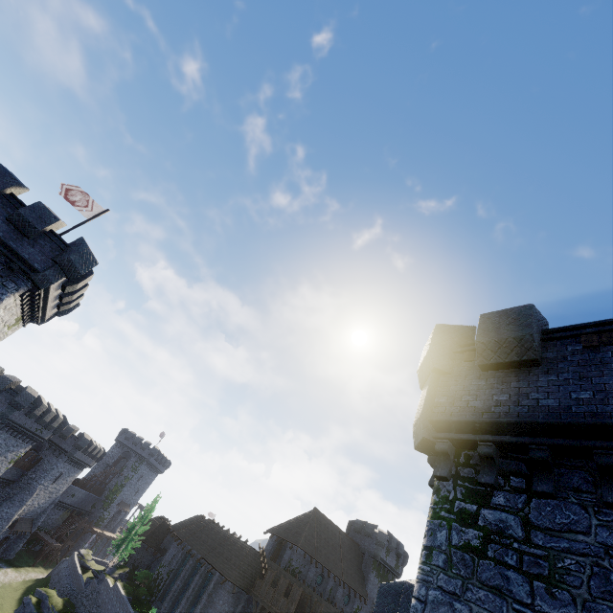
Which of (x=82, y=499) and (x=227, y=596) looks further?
(x=82, y=499)

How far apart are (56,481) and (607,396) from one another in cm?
6641

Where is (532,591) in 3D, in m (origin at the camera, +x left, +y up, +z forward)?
(-3.69, -4.66, 5.02)

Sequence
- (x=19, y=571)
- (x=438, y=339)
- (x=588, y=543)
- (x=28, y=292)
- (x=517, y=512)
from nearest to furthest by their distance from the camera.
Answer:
(x=588, y=543)
(x=517, y=512)
(x=438, y=339)
(x=28, y=292)
(x=19, y=571)

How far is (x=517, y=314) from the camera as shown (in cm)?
825

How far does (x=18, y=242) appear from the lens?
1638cm

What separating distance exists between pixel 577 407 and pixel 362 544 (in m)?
55.2

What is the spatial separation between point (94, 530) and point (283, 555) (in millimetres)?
45306

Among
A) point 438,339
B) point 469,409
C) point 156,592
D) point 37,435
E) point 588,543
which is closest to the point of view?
point 588,543

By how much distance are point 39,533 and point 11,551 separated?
18.4 ft

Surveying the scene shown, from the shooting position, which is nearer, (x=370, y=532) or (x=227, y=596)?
(x=227, y=596)

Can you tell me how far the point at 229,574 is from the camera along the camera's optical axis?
30.2 m

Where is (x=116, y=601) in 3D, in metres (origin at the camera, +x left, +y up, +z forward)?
(19.38, -30.11, 31.23)

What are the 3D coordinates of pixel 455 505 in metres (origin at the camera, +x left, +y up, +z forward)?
(-3.25, -4.34, 6.69)

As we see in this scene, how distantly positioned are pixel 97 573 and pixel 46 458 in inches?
715

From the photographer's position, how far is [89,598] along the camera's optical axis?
113ft

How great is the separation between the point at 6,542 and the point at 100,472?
72.3 ft

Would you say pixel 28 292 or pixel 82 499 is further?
pixel 82 499

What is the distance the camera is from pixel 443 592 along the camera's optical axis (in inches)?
225

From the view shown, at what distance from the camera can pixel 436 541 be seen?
253 inches

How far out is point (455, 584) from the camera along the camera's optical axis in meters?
5.69

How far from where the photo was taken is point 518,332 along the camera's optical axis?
7781mm

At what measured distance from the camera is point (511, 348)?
772 centimetres
